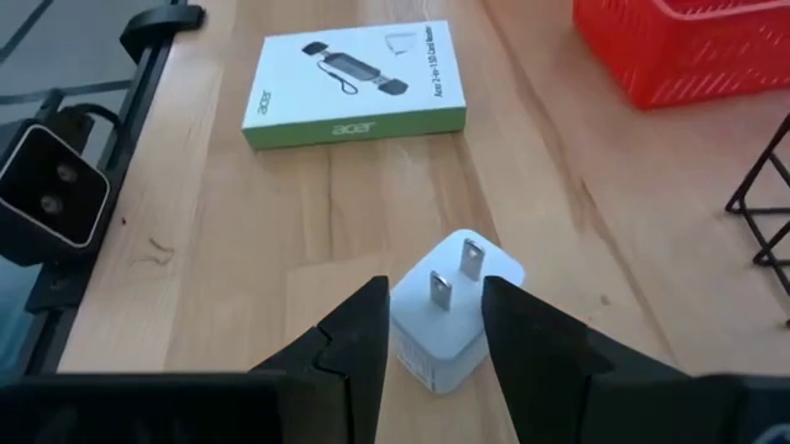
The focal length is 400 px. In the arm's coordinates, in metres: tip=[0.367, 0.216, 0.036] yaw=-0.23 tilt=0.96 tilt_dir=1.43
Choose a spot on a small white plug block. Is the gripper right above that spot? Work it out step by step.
Small white plug block: pixel (451, 310)
Going straight down, the gripper lands at: (435, 295)
Error right in the image ≈ 0.005 m
Error up in the image ≈ -0.002 m
Image right, in the arm's axes = (cos(yaw), sin(yaw)) = (cos(-0.23), sin(-0.23)) = (0.974, -0.228)
Image up, in the arm's axes = (-sin(yaw), cos(yaw)) = (0.228, 0.974)
Move = error right × image right + error up × image up = 0.005 × (0.974, -0.228) + (-0.002) × (0.228, 0.974) = (0.004, -0.003) m
Target = tip + move = (0.367, 0.216) + (0.004, -0.003) = (0.371, 0.213) m
Distance to move = √(0.004² + (-0.003)²) = 0.005 m
Lined up (within 0.02 m)? 0.005 < 0.02, so yes
